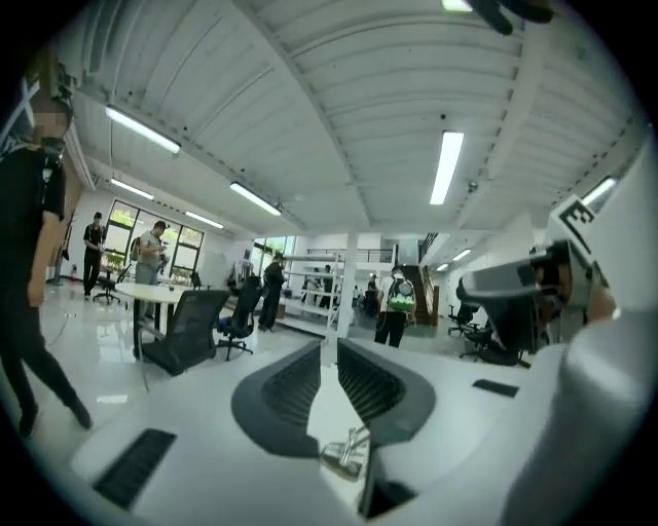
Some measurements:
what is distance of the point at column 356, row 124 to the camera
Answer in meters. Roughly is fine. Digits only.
1.5
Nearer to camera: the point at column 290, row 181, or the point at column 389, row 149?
point at column 389, row 149
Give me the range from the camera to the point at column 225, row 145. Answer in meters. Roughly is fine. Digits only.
1.8
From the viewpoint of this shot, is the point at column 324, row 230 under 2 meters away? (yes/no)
No
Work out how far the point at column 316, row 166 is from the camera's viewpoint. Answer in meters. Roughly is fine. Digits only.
2.3
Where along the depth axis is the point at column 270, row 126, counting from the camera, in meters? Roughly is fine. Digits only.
1.6
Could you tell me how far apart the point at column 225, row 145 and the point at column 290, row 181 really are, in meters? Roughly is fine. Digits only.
1.3
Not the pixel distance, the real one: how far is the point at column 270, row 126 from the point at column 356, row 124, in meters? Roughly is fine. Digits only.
1.1
